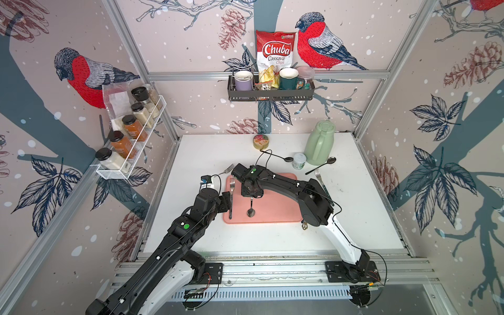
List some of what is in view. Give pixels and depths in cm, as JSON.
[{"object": "white powder spice jar", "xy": [109, 160], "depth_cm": 61.2}, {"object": "white wire spice rack", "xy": [117, 166], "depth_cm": 63.4}, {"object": "beige spice jar", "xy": [142, 115], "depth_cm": 77.4}, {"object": "clear plastic bag", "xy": [119, 107], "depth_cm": 72.0}, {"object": "round gold tin", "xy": [260, 142], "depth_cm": 115.8}]
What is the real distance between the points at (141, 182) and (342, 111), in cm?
119.1
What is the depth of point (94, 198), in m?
0.66
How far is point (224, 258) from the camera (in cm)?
80.1
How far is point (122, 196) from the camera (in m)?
0.80
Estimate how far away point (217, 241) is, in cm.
82.9
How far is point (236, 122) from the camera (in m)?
1.22
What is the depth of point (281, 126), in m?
1.25
